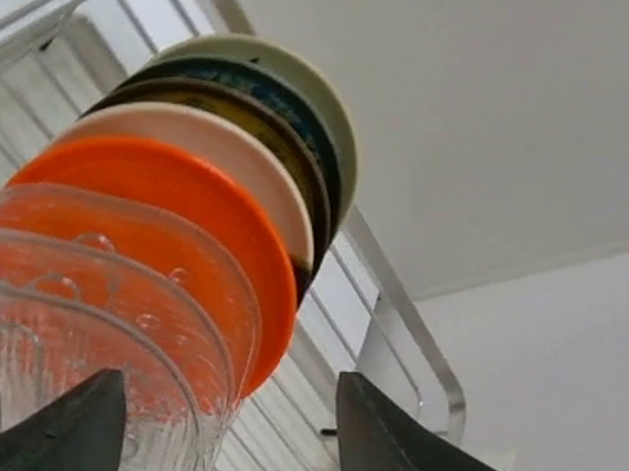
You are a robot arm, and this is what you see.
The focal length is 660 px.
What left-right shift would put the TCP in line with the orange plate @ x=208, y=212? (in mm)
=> It's 15 mm to the left.
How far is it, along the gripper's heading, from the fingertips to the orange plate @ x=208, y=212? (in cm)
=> 13.1 cm ahead.
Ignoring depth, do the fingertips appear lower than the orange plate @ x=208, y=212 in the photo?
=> Yes.
